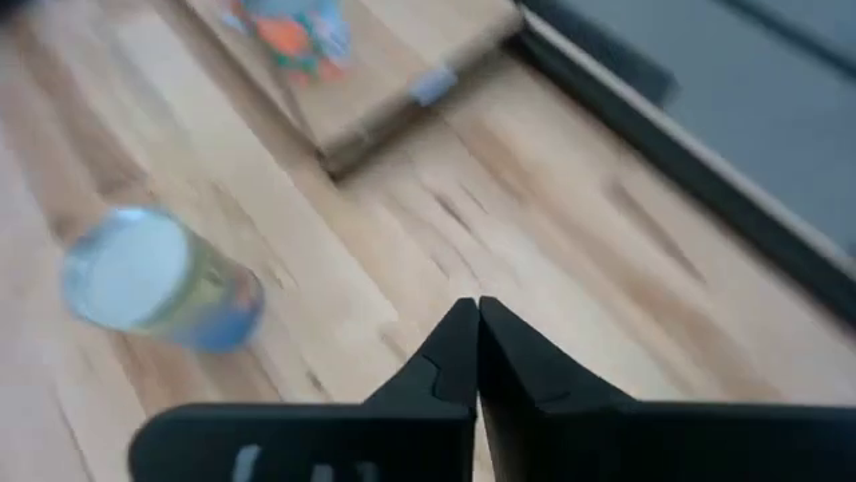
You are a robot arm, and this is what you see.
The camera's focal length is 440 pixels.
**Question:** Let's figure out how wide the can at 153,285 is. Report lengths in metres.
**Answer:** About 0.064 m across.

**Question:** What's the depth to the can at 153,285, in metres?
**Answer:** Its depth is about 0.228 m.

